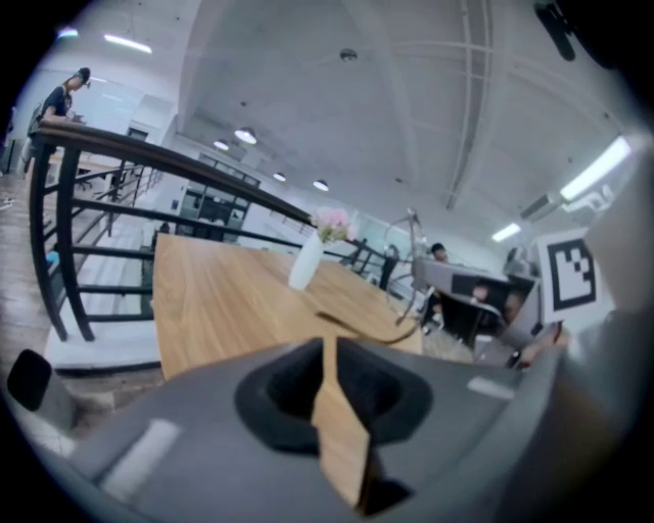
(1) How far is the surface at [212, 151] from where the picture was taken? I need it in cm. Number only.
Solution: 397.0
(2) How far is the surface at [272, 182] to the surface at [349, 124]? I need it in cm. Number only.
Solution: 446.1
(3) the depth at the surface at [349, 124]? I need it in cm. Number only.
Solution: 273.2
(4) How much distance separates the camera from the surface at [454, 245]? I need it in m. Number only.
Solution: 4.022
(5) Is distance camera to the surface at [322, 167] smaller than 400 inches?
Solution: yep
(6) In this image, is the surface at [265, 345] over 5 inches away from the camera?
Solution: yep
